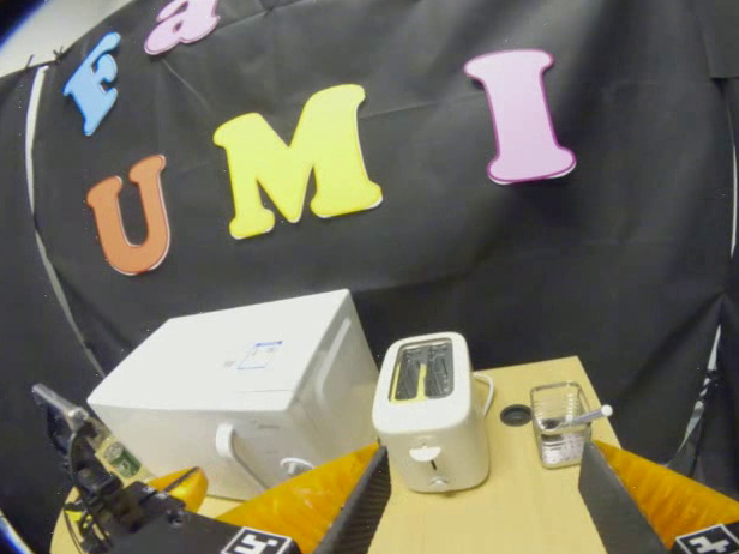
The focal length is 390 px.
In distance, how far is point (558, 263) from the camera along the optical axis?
0.71m

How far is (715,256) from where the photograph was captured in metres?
0.60

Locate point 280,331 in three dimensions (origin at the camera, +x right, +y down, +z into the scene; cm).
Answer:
(-13.3, 8.6, 54.5)

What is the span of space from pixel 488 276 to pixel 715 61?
767 millimetres

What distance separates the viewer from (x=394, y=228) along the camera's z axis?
763 mm

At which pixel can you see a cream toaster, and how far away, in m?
(433, 408), 0.427 m

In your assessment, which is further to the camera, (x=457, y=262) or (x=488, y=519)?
(x=457, y=262)

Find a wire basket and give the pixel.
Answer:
(554,414)

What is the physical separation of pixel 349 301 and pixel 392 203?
9.94 inches

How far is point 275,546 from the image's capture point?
68 mm

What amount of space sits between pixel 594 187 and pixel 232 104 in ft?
2.65

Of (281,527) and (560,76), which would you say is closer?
(281,527)

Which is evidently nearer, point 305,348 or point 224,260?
point 305,348

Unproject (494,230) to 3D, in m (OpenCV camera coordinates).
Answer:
(0.240, -0.105, 0.714)

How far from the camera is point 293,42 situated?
0.69 metres

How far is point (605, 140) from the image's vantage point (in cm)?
60.2

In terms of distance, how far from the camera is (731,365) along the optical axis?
0.61m

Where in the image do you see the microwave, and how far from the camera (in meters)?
(239, 378), 0.436 meters

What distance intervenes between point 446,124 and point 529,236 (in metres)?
0.30

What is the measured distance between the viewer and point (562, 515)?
346 millimetres
